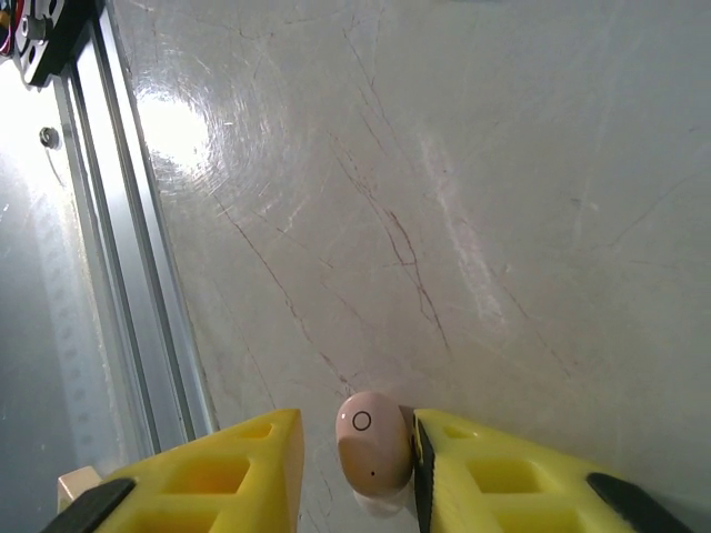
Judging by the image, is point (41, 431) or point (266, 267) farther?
point (41, 431)

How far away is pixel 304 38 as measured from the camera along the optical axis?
11.1 centimetres

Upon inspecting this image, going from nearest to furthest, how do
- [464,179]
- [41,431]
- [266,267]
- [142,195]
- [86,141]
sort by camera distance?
[464,179], [266,267], [142,195], [86,141], [41,431]

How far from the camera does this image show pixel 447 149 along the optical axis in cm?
8.8

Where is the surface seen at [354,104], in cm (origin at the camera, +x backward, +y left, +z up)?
(-10.2, -0.1, 3.8)

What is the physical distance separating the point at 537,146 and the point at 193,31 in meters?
0.121

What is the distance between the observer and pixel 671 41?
0.064m

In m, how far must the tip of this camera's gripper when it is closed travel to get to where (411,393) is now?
0.015

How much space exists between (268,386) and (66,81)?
196 millimetres

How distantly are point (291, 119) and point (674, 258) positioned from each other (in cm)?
9.1

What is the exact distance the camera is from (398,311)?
0.321 feet

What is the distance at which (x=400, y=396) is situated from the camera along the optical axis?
99 mm

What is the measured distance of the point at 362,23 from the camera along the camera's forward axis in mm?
100

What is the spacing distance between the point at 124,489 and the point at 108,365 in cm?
16.1

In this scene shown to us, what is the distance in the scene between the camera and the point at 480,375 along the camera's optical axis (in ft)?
0.283

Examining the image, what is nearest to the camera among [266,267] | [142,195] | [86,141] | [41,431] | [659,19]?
[659,19]

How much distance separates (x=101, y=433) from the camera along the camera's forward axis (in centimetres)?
21.0

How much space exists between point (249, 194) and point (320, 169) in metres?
0.029

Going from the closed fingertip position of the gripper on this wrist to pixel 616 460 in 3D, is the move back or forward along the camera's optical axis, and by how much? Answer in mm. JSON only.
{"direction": "back", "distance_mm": 21}

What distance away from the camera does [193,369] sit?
0.506 ft

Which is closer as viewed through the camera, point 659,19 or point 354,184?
point 659,19

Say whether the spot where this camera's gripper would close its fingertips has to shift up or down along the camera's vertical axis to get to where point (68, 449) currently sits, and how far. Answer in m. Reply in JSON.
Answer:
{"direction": "down", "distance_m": 0.065}

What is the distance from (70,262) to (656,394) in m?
0.247

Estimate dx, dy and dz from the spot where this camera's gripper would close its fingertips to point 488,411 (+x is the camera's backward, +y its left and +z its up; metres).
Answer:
(0.007, -0.026, 0.007)

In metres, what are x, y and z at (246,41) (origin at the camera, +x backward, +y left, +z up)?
(-0.126, 0.030, 0.066)

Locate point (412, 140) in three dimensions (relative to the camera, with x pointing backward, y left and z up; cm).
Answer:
(-9.3, -1.3, 2.7)
